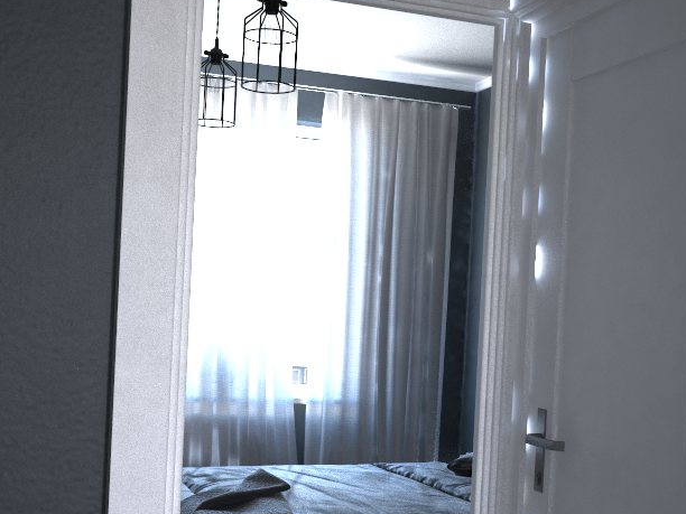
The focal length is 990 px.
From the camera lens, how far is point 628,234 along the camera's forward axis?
7.29 ft

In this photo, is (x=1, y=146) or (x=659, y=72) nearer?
(x=1, y=146)

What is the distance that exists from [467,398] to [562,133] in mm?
4444

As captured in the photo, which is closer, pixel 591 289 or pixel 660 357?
pixel 660 357

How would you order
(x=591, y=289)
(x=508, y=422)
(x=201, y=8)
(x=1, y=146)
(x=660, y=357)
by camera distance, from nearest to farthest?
(x=1, y=146)
(x=201, y=8)
(x=660, y=357)
(x=591, y=289)
(x=508, y=422)

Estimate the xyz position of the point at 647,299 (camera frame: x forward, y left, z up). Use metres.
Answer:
(2.14, -0.65, -0.09)

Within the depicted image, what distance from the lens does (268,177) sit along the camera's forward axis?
6210 millimetres

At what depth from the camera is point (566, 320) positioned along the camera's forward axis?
7.97ft

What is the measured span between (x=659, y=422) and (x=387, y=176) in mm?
4490

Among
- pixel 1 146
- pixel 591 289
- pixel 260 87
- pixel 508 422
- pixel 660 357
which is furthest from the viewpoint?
pixel 260 87

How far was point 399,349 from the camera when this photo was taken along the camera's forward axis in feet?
21.0

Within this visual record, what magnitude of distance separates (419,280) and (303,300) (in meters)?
0.81

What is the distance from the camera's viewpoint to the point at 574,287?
241 centimetres

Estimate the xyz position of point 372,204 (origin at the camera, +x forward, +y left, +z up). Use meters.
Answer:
(6.39, -0.19, 0.33)

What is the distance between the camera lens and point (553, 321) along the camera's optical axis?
247cm

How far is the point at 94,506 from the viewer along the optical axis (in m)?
1.36

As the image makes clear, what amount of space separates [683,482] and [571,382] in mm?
468

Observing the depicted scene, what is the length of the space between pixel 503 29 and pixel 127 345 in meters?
1.66

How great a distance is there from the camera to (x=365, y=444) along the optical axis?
20.7ft

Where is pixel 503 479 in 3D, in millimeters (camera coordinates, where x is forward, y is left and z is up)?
(2579, -423, -586)

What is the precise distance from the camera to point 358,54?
20.6ft

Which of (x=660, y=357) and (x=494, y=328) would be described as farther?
(x=494, y=328)

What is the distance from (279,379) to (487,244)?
3.62 metres
